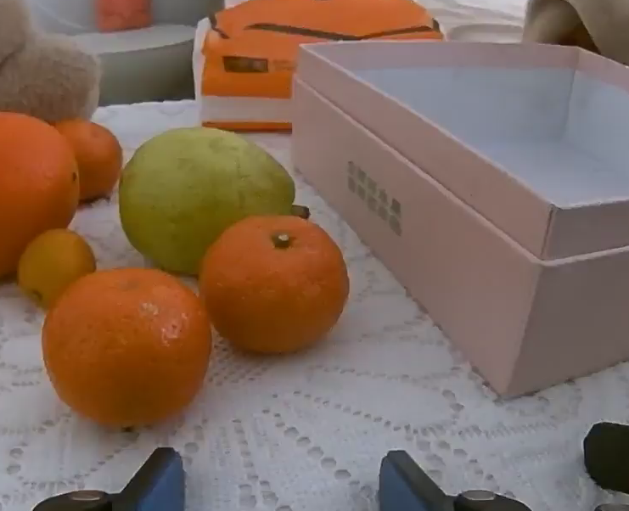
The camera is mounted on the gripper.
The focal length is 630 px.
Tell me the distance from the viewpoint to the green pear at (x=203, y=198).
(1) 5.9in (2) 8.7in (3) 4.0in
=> (2)
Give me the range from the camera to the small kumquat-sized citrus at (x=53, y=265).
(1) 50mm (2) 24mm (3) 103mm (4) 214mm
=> (4)
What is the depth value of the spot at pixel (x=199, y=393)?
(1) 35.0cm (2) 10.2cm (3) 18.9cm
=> (3)
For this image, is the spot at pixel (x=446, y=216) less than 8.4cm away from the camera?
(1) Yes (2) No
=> (2)
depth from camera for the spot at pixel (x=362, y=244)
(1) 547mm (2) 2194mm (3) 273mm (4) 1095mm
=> (3)
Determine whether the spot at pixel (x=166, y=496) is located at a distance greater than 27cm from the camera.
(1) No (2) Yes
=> (1)
